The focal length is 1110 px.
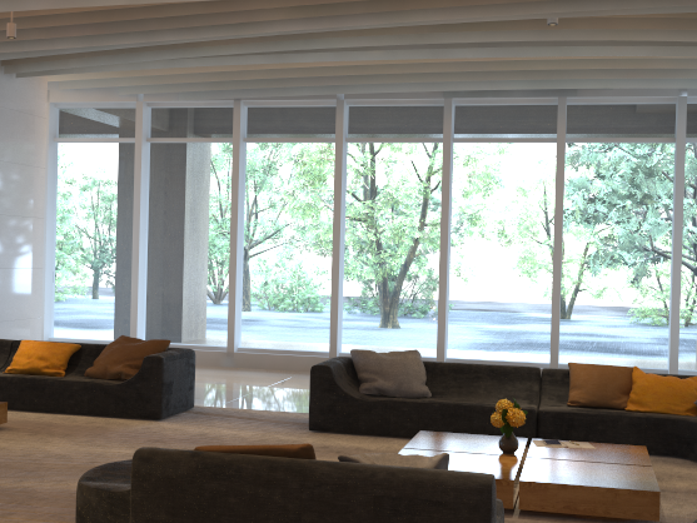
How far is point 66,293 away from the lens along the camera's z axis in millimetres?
15226

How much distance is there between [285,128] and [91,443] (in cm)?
699

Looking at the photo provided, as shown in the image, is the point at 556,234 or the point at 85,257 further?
the point at 85,257

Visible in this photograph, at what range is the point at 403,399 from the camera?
928cm

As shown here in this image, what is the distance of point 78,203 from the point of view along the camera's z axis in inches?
598

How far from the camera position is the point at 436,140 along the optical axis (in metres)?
14.1

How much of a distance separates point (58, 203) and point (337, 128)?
4.13 m

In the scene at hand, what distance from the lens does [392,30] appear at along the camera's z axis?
1040cm

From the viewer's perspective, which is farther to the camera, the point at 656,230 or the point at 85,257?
the point at 85,257

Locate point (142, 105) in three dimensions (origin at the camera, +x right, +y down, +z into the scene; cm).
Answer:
(-277, -209, 1475)

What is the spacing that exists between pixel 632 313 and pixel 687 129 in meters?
2.30

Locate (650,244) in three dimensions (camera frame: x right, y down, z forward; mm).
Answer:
(3630, -203, 13632)

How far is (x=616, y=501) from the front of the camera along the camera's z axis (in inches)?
254

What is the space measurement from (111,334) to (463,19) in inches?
303

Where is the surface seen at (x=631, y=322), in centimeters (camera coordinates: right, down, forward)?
(342, 74, 1368)

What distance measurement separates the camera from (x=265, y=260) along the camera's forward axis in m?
14.6

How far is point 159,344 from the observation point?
10304 millimetres

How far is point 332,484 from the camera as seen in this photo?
4.90 meters

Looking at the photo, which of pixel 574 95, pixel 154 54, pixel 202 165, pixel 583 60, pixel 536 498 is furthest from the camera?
pixel 202 165

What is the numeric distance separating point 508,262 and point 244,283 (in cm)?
346

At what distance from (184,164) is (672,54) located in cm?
671

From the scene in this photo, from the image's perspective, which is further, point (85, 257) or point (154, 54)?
point (85, 257)

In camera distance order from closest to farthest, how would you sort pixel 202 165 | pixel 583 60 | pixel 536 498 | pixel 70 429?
pixel 536 498
pixel 70 429
pixel 583 60
pixel 202 165
